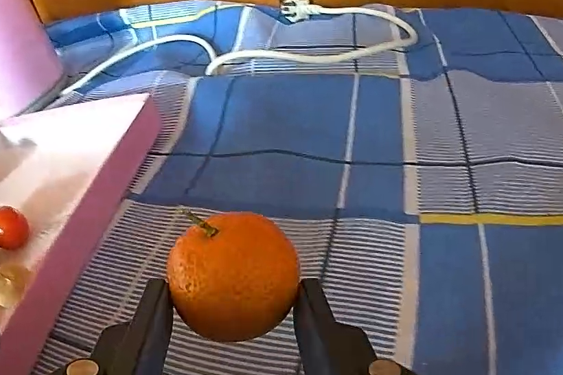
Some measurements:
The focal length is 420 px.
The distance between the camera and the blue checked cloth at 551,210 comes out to 18.5 cm.
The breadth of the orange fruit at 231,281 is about 3.6 cm.
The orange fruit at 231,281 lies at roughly 10.6 cm from the camera.
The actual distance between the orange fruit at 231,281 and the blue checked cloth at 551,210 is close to 19.4 cm.
